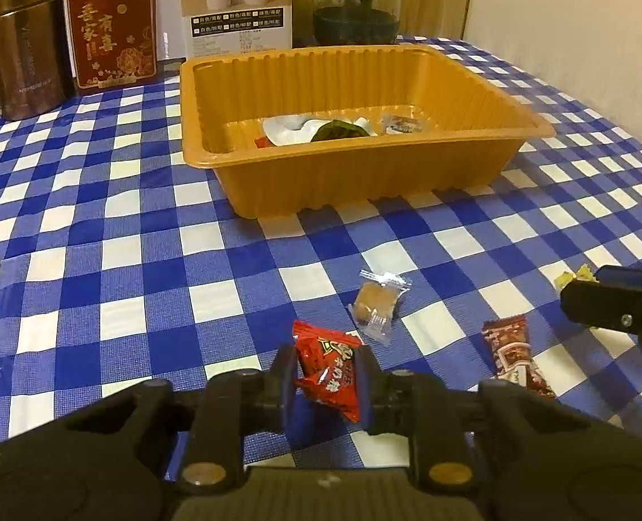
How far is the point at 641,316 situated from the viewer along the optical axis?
0.403 feet

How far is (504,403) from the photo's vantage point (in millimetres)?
82

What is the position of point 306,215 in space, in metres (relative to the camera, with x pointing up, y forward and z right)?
(0.032, 0.296, -0.011)

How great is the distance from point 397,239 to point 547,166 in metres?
0.215

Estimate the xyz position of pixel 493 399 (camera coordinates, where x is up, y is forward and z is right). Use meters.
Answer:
(-0.031, 0.085, 0.038)

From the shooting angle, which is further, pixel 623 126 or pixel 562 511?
pixel 623 126

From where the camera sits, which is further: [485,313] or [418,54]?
[418,54]

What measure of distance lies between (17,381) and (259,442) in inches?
5.40

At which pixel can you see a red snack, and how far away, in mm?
[329, 375], 150 mm

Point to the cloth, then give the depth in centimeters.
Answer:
(57,256), 24.7 centimeters

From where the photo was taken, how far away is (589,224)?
0.306m

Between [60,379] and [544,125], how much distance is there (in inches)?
14.64

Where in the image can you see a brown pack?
(517, 363)

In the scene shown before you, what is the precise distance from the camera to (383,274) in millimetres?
250

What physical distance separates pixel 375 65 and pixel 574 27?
0.375 metres

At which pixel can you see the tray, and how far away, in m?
(368, 183), 0.291 m

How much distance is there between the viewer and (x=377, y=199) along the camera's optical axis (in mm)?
311

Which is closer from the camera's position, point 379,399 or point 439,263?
point 379,399

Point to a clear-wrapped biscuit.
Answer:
(376,304)

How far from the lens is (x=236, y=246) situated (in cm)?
26.9

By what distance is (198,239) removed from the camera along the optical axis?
0.271 metres

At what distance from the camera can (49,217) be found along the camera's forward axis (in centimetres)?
27.7
